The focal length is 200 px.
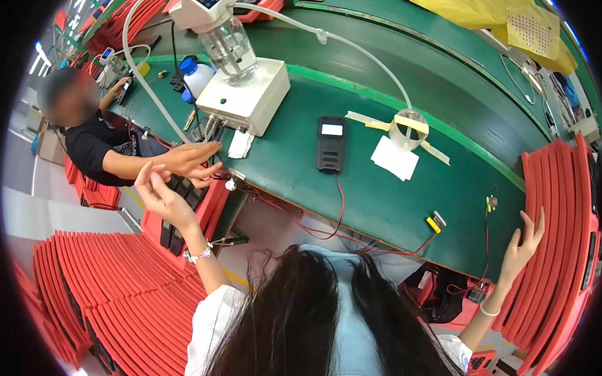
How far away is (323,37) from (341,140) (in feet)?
0.703

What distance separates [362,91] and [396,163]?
199 mm

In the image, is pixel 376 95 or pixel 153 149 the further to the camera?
pixel 153 149

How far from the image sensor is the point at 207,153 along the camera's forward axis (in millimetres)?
390

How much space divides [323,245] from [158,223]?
609 mm

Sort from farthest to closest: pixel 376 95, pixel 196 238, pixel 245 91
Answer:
pixel 376 95 → pixel 245 91 → pixel 196 238

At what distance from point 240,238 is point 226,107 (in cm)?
85.1

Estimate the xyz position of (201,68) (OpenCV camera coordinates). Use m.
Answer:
(-0.237, -0.278, 0.363)

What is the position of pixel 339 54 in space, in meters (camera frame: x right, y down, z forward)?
(0.173, -0.611, 0.750)

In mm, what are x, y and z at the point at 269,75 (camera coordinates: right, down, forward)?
(-66, -230, 360)

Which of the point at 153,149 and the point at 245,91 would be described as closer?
the point at 245,91

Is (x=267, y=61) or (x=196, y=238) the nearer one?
(x=196, y=238)

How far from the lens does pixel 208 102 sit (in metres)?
0.366

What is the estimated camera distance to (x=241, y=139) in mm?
442

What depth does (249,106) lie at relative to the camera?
35.0cm

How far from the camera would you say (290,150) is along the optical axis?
435mm

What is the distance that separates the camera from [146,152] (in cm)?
70.4

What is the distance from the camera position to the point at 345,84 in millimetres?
442

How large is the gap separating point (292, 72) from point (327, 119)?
18.8 centimetres

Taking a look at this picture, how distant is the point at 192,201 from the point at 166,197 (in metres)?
0.420

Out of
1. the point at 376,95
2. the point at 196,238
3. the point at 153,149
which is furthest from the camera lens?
the point at 153,149

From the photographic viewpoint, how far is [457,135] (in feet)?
1.258

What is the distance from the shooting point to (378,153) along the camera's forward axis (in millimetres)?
408
